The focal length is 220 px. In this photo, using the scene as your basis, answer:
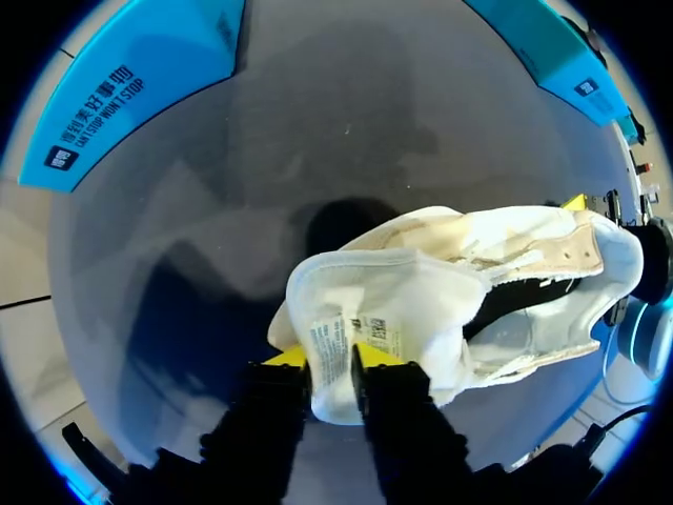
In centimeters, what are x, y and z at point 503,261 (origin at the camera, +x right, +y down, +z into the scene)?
(12.5, 0.3, 13.1)

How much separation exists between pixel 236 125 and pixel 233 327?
164mm

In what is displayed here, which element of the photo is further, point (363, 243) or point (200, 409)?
point (200, 409)

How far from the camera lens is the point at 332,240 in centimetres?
15.1

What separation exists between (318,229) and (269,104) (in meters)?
0.116

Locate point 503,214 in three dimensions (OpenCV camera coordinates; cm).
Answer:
(13.0, -3.4, 13.4)

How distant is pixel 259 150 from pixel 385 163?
95mm

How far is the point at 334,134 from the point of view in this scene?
0.148 meters

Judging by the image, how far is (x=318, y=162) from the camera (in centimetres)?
14.9

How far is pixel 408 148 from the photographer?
0.486 ft

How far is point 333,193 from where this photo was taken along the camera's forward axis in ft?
0.492

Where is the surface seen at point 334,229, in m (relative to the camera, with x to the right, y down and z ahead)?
(0.000, -0.019, 0.151)

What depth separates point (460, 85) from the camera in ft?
0.474

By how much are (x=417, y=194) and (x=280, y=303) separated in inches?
4.99

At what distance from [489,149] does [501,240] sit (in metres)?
0.087

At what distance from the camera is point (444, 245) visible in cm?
12.7

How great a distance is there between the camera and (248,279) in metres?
0.152

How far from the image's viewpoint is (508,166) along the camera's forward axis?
0.147m

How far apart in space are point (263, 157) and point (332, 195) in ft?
0.201
